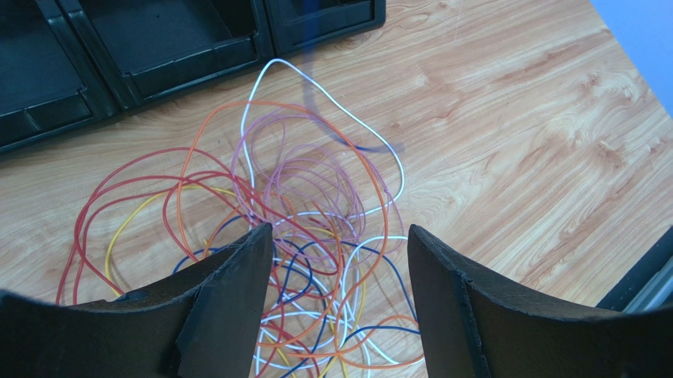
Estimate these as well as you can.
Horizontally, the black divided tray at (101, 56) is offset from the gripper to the left.
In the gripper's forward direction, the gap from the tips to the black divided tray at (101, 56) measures 5 inches.
